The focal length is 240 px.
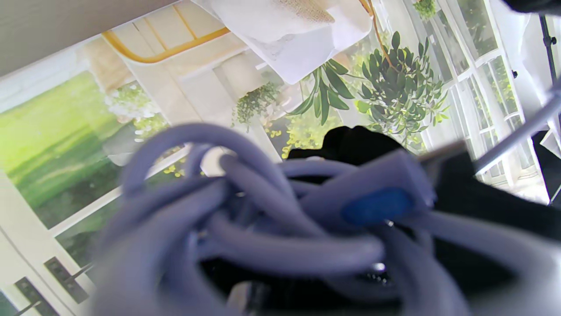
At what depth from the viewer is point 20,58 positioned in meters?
0.30

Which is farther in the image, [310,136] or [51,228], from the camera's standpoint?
[310,136]

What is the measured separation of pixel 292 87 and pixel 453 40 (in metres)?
0.57

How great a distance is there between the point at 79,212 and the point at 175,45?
11.46 inches

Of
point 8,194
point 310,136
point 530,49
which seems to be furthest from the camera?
point 530,49

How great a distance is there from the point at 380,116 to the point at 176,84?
1.494 ft

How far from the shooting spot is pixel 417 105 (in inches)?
25.42

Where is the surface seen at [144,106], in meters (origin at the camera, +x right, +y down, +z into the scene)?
(-0.222, -0.077, 0.375)

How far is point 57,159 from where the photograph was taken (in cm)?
33.7

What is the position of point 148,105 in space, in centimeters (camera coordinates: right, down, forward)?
(-21.8, -7.9, 37.6)

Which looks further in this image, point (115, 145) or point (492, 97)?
point (492, 97)

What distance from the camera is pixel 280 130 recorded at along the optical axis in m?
0.47

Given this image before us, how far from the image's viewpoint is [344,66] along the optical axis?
52.8 cm

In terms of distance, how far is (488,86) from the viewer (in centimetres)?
79.1

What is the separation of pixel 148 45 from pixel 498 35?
42.09 inches

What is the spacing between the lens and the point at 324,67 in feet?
1.66

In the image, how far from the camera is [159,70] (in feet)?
1.26
